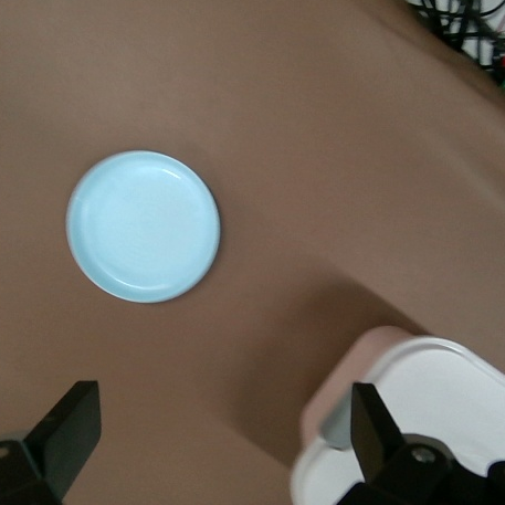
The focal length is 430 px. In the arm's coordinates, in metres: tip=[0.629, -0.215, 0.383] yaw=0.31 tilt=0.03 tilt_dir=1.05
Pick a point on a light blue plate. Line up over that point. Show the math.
Light blue plate: at (141, 212)
Spot straight below the gripper: (238, 272)
Error right in the picture ≈ -0.120 m
Error up in the picture ≈ 0.079 m
Picture right, in the arm's axes = (cos(yaw), sin(yaw)) = (cos(0.31), sin(0.31)) = (0.952, 0.305)
Picture up, in the arm's axes = (-sin(yaw), cos(yaw)) = (-0.305, 0.952)
Move = error right * picture right + error up * picture up = -0.120 * (0.952, 0.305) + 0.079 * (-0.305, 0.952) = (-0.138, 0.039) m
Goal = tip + move = (0.629, -0.215) + (-0.138, 0.039) = (0.491, -0.176) m
Distance to move = sqrt((-0.138)^2 + 0.039^2) = 0.143 m
Lined up before the move (within 0.02 m)? 0.143 >= 0.02, so no
